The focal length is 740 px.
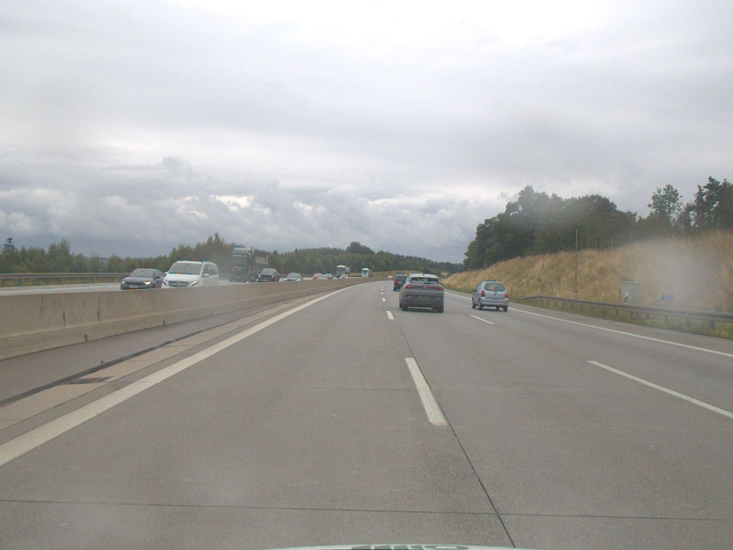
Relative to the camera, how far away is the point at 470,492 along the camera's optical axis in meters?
5.23

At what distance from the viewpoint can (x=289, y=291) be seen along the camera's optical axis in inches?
1654

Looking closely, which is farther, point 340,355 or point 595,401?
point 340,355

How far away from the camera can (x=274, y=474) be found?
18.3 ft

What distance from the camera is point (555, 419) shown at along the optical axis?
26.5 feet

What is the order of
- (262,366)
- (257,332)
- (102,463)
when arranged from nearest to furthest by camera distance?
1. (102,463)
2. (262,366)
3. (257,332)

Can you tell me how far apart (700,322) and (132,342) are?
69.6 feet

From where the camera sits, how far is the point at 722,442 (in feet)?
23.3

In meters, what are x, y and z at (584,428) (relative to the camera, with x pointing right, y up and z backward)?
(2.24, -1.50, -7.60)

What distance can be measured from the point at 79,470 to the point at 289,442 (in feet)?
5.95

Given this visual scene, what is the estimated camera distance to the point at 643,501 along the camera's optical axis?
514 cm

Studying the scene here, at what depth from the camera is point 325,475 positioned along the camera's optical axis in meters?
5.64

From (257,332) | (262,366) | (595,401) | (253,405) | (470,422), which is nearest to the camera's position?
(470,422)

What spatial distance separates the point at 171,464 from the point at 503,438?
3.07 m

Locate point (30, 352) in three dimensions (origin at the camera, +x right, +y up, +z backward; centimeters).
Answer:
(-566, -124, -1253)

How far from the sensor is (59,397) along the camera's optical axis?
8.79 m

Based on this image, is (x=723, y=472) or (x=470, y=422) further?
(x=470, y=422)

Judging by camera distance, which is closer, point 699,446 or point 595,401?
point 699,446

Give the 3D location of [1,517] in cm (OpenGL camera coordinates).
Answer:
(-223, -141, -455)

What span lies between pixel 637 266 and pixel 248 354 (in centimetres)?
4092

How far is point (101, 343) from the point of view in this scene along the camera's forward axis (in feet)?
49.5

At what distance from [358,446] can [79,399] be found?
3.72 metres

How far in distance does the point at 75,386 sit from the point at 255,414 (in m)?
3.09
